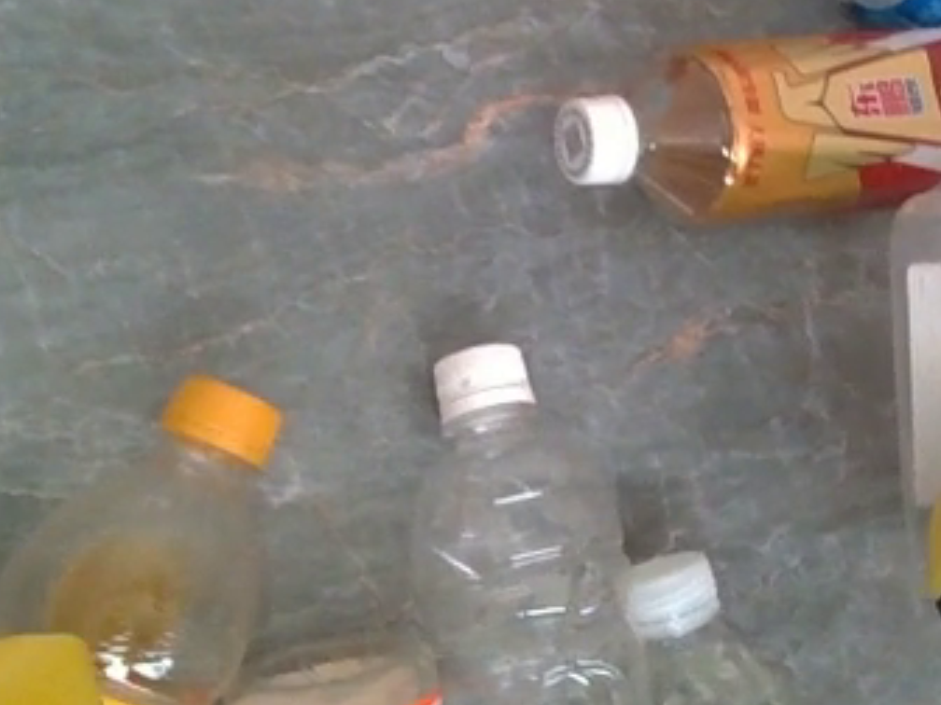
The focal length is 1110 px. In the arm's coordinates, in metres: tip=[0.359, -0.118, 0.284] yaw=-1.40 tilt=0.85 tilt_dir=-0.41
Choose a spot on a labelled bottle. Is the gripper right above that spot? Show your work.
Labelled bottle: at (830, 124)
Where the gripper would land: (176, 564)
Offset right in the image ≈ 0.206 m
Offset up in the image ≈ 0.146 m
Image right, in the arm's axes = (cos(yaw), sin(yaw)) = (cos(-1.40), sin(-1.40)) = (0.170, -0.985)
Image up, in the arm's axes = (-sin(yaw), cos(yaw)) = (0.985, 0.170)
Move = offset right × image right + offset up × image up = 0.206 × (0.170, -0.985) + 0.146 × (0.985, 0.170) = (0.179, -0.178) m
New position = tip + move = (0.359, -0.118) + (0.179, -0.178) = (0.538, -0.296) m
Length of the move = √(0.179² + (-0.178)²) = 0.252 m
Lined up (within 0.02 m)? 0.252 ≥ 0.02, so no
